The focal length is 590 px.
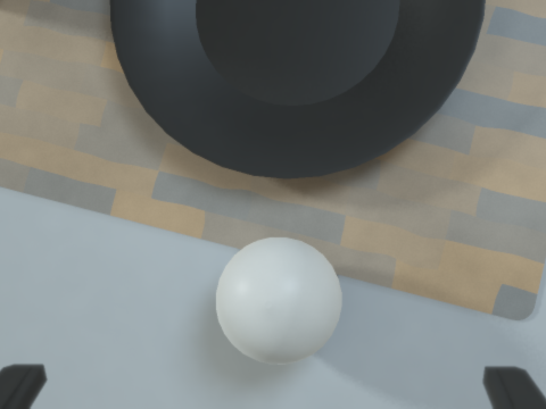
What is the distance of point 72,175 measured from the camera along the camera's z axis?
37.7 centimetres

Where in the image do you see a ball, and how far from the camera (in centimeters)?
[279, 300], 28.2 centimeters

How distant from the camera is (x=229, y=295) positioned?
0.294 m

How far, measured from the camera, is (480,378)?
12.91 inches

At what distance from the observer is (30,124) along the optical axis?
15.14 inches

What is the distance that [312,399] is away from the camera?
342mm

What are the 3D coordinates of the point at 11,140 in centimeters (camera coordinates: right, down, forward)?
(-16.6, -4.1, 38.6)

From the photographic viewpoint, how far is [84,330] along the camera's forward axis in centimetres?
36.8

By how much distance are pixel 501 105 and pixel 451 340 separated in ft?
0.455

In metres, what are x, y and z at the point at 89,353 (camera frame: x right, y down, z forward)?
(-0.111, 0.091, 0.366)

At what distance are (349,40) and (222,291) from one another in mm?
167

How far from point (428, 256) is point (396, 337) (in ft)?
0.166

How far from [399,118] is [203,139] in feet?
0.370

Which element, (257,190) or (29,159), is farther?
(29,159)

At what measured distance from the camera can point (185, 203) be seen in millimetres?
363

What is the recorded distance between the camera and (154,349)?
1.182ft
